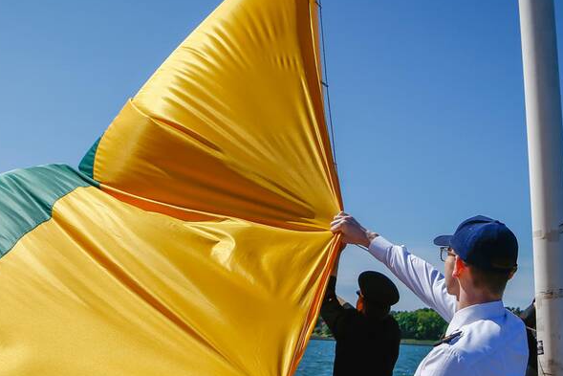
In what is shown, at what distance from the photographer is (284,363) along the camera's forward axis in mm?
2875

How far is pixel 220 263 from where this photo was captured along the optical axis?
3351 millimetres

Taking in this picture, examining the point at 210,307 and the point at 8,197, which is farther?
the point at 8,197

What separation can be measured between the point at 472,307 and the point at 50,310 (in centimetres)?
187

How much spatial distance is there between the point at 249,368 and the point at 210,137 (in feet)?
5.33

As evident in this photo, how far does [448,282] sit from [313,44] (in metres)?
2.29

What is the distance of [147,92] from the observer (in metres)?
4.49

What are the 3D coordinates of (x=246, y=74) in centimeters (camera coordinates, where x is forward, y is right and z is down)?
(434, -22, -70)

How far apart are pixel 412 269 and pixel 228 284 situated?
0.87 metres

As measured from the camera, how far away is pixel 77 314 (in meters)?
3.07

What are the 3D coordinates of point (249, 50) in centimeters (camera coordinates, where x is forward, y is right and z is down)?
(444, -21, -87)

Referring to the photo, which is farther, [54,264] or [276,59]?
[276,59]

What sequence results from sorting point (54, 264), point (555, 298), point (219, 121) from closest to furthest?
point (555, 298)
point (54, 264)
point (219, 121)

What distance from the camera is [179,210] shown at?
3.82m

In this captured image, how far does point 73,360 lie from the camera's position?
278cm

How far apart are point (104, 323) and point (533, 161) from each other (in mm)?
1972

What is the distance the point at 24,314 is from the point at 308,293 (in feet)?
4.34

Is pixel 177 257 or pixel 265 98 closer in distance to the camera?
pixel 177 257

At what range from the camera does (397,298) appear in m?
4.37

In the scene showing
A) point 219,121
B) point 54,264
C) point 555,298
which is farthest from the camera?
point 219,121

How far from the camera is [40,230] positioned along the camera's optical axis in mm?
3673

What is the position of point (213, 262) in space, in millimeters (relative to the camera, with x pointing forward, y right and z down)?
(3362, -335, 367)

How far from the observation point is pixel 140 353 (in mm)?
2897
